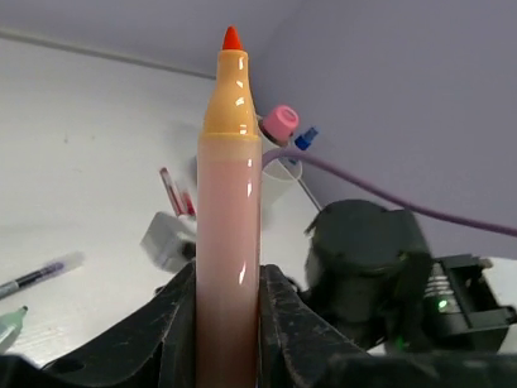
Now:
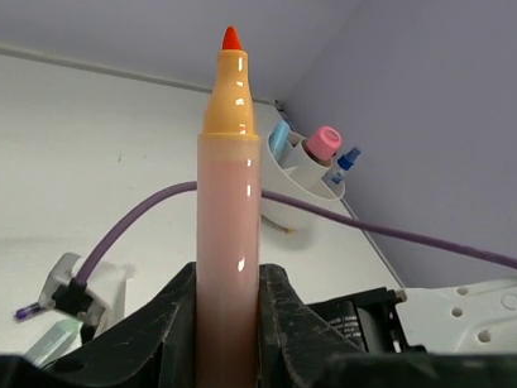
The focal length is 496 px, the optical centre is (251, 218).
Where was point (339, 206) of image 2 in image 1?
[297, 187]
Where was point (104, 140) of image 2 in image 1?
[47, 120]
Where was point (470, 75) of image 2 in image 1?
[425, 54]
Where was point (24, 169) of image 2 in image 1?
out of view
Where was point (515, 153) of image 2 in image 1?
[468, 133]
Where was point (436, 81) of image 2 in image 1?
[392, 60]
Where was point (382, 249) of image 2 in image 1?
hidden
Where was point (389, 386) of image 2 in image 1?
on the gripper
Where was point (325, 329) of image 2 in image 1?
on the gripper
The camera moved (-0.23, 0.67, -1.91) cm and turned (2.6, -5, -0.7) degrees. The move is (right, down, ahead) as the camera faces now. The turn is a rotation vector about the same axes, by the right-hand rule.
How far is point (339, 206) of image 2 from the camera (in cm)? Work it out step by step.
Same point in image 1: (297, 187)
Lens distortion: small
Without the rotation = (297, 187) rotated by (-2.6, 5, 0.7) degrees = (341, 210)
Parallax in y = 210 - 206 = 4 px, too small to triangulate
Depth ≈ 93.2 cm
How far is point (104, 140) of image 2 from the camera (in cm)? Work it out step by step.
Same point in image 1: (47, 120)
Lens distortion: small
Without the rotation = (47, 120) rotated by (-2.6, 5, 0.7) degrees = (98, 144)
Parallax in x = 98 - 104 = -6 px, too small to triangulate
Depth ≈ 67.7 cm
